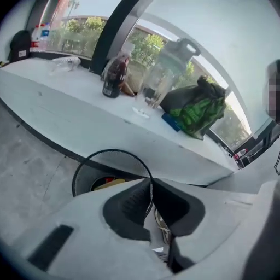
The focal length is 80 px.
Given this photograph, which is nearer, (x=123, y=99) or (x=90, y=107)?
(x=90, y=107)

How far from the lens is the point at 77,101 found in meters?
0.187

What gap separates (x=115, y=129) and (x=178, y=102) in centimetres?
26.3

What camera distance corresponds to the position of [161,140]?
248 mm

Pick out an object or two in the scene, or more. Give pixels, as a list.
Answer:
- container (110, 182)
- bin (94, 161)

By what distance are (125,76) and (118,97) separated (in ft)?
0.252

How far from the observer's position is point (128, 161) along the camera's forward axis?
35.4 centimetres

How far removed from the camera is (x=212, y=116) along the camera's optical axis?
26.2cm

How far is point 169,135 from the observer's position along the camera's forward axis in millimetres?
260

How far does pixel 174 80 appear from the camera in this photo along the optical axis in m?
0.176

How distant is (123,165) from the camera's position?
385 mm

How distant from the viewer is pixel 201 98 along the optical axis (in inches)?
10.03

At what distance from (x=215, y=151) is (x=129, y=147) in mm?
544

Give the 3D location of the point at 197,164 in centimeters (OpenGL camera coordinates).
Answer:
(26.8, -12.1, -32.7)

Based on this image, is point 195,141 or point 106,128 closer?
point 106,128

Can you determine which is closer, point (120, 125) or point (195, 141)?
point (120, 125)

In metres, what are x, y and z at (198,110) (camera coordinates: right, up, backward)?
(0.234, 0.121, -0.275)

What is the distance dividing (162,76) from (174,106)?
0.170 meters
